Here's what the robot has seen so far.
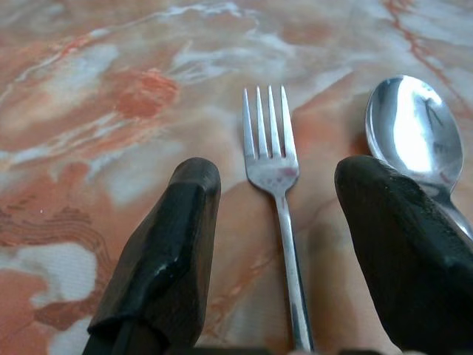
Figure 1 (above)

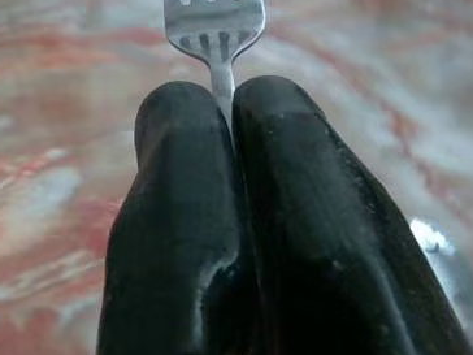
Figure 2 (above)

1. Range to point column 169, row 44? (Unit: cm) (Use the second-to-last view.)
about 20.9 cm
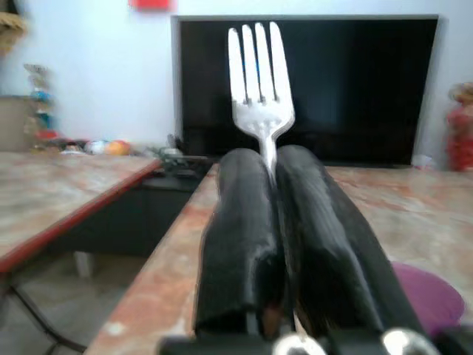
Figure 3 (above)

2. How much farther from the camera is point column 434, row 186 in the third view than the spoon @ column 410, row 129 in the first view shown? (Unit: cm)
72.4 cm
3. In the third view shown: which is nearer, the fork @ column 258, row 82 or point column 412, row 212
the fork @ column 258, row 82
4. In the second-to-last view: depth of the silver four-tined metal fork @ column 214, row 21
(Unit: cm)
about 11.6 cm
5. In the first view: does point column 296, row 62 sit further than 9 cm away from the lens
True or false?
true
